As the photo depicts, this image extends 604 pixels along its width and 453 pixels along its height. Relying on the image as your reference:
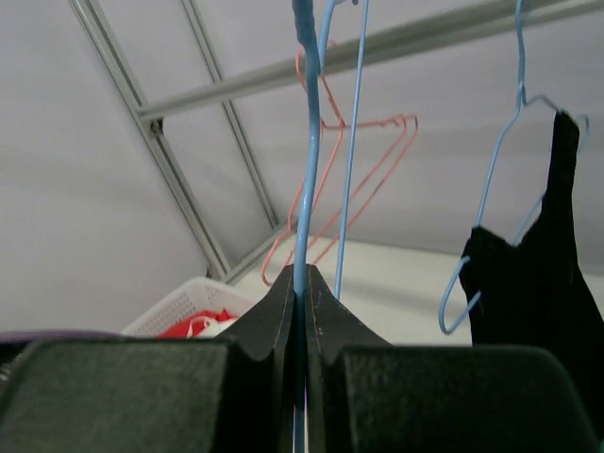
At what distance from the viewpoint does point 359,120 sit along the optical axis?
827mm

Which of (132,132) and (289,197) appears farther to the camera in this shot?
(289,197)

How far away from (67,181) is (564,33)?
916 millimetres

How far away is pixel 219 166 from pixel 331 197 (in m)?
0.335

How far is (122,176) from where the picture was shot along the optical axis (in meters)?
0.837

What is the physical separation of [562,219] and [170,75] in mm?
858

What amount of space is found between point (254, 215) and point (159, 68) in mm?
491

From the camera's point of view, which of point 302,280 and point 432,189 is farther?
point 432,189

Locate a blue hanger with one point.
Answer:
(312, 171)

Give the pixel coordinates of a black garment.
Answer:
(538, 283)

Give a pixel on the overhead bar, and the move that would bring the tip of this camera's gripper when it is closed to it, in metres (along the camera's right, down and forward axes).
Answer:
(453,33), offset (0.148, -0.210, 0.206)

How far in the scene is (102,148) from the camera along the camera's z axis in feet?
2.619

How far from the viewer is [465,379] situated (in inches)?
1.22

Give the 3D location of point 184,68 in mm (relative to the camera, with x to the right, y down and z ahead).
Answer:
(-296, -406, 912)

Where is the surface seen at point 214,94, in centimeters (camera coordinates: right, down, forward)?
(-14.5, -22.4, 60.4)

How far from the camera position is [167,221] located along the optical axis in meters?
0.929

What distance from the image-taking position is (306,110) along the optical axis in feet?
2.964

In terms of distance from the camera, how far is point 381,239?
98.7 cm

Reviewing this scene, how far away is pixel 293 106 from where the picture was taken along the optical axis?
92.1cm

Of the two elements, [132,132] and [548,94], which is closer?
[548,94]
